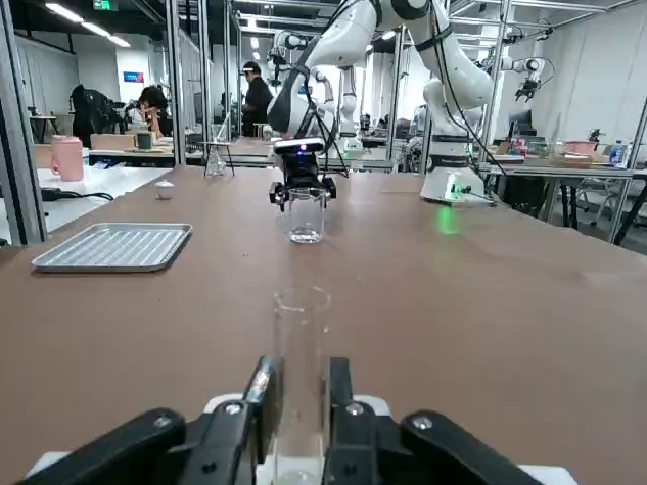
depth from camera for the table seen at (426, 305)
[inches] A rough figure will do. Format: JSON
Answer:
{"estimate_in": 21}
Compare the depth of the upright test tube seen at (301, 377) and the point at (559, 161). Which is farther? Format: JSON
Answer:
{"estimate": "point at (559, 161)"}
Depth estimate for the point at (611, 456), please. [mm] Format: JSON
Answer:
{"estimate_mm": 297}
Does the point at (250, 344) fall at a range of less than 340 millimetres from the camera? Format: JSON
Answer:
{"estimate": false}
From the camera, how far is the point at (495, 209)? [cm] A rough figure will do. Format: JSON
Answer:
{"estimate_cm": 119}
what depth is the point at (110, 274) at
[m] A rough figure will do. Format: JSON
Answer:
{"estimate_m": 0.59}
